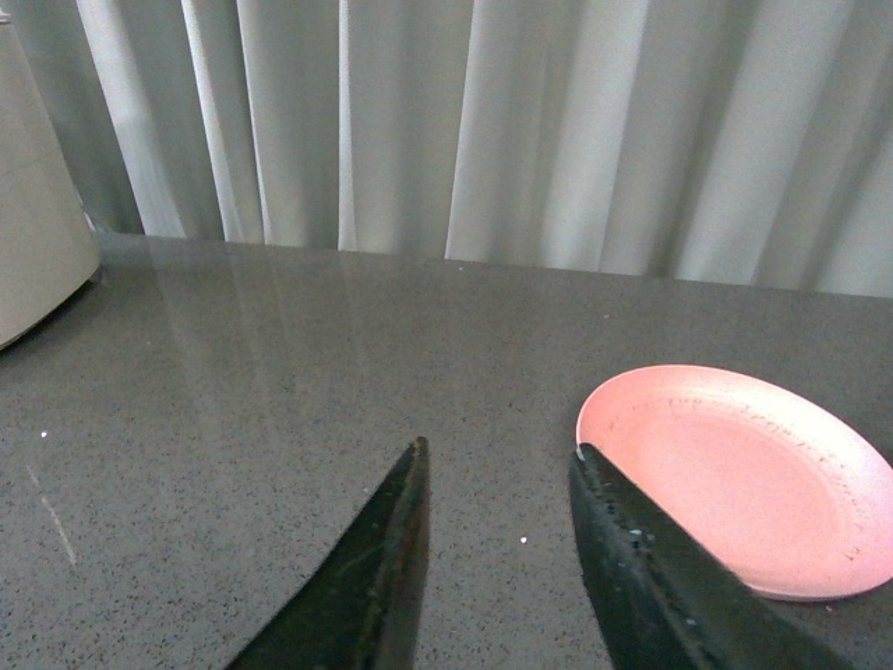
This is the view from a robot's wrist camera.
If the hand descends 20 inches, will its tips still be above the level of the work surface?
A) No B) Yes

A

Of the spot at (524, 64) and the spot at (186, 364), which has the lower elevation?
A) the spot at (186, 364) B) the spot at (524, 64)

A

